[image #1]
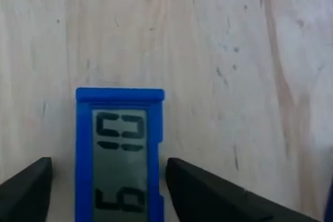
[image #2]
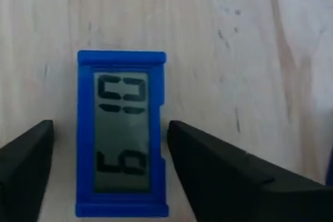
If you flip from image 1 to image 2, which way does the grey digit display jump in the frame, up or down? up
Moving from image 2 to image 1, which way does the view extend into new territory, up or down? up
